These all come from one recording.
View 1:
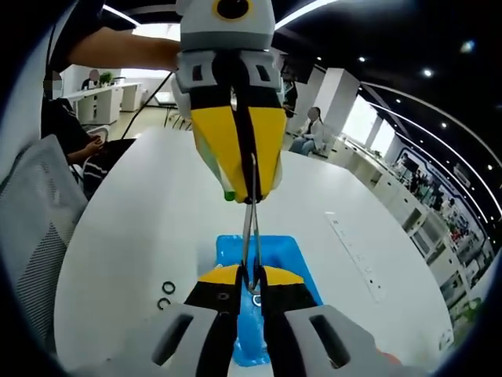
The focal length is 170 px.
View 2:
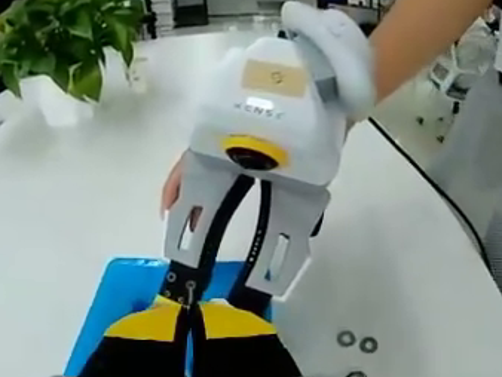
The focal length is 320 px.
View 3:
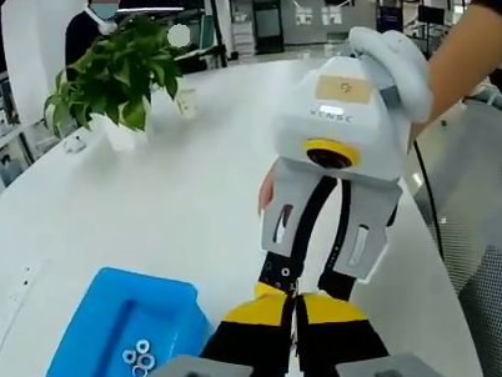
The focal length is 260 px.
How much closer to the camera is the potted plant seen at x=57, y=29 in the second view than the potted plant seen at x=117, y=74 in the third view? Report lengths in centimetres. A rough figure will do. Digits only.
7
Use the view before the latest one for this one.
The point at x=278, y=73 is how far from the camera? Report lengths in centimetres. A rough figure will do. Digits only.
12
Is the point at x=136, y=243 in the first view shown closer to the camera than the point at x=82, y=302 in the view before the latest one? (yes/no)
Yes
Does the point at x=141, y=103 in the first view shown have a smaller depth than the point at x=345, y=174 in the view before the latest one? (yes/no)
No
